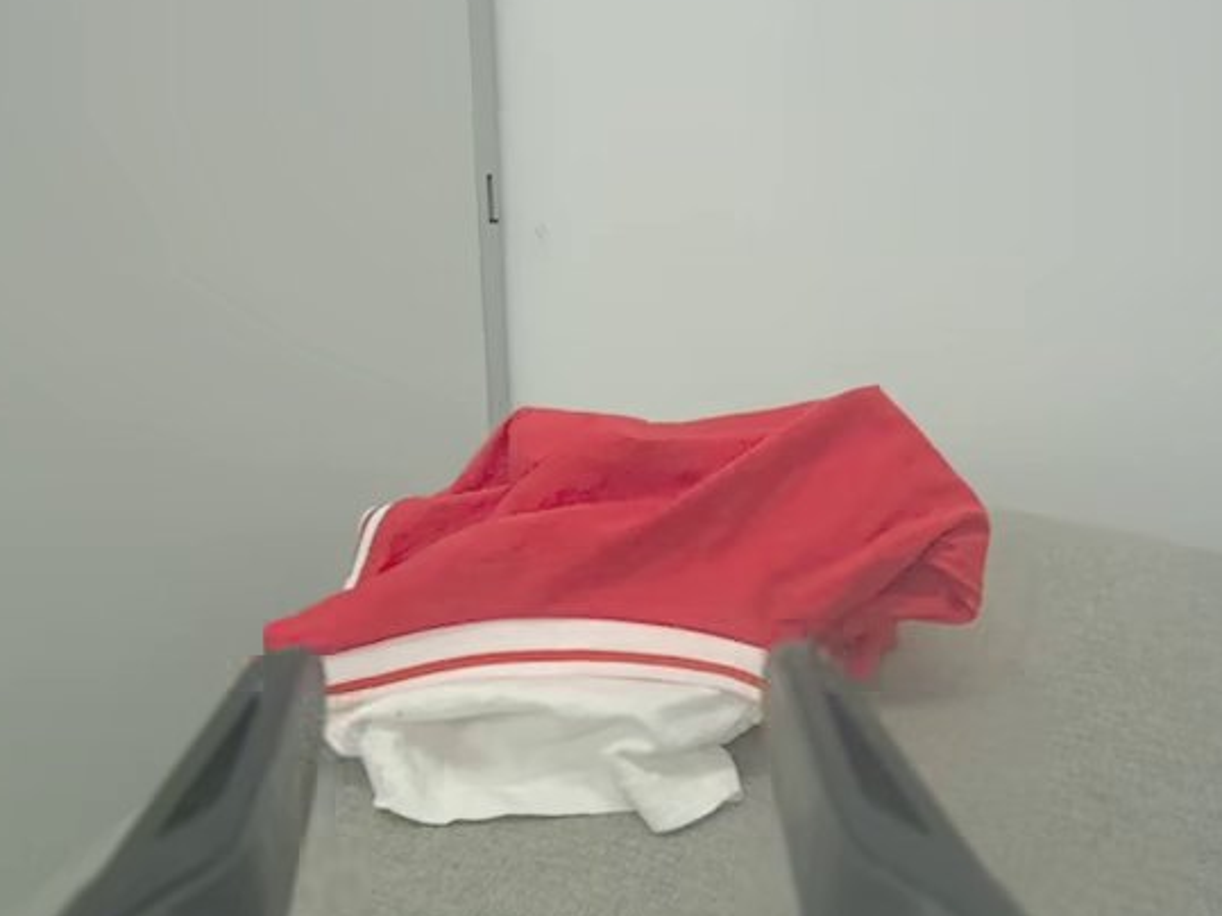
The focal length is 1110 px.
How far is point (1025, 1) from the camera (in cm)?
63.7
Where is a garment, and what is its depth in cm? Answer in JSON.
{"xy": [647, 570], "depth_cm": 34.2}
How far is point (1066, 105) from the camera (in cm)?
64.8
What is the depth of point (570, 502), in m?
0.354
